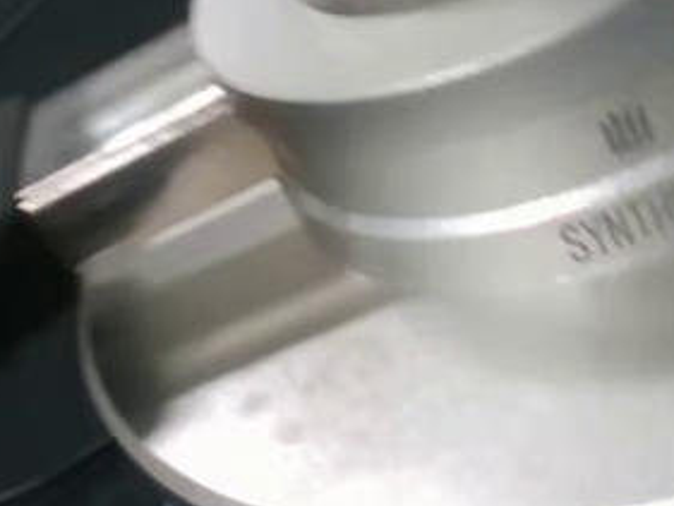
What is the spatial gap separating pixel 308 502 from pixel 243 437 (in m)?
0.015

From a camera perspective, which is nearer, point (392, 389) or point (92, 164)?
point (392, 389)

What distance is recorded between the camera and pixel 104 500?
0.317 metres

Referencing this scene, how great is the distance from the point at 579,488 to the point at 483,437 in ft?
0.040

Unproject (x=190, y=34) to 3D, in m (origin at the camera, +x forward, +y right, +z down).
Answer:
(0.180, -0.018, -0.027)

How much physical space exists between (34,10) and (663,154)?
442 mm

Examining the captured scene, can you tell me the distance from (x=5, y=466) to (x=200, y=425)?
194 millimetres

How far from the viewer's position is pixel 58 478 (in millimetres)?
330

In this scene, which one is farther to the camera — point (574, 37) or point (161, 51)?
point (161, 51)

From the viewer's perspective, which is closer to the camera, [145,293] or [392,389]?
[392,389]

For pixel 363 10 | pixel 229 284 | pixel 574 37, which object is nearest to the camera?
pixel 574 37

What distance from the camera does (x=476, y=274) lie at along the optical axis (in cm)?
15.5

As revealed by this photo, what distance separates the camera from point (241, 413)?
0.526 feet

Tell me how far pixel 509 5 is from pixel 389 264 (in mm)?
33

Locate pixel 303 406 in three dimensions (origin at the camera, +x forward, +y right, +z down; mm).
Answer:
(156, -4, 16)

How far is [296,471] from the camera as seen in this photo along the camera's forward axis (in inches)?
5.88

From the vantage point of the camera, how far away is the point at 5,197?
0.173 metres

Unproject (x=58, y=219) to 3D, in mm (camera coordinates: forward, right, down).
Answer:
(173, -33, -4)

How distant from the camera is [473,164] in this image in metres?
0.146

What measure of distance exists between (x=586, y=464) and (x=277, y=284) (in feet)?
0.174

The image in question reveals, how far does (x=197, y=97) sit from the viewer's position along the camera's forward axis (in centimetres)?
17.1

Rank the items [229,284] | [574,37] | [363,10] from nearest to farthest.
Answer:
1. [574,37]
2. [363,10]
3. [229,284]

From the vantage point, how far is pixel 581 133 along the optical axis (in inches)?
5.59
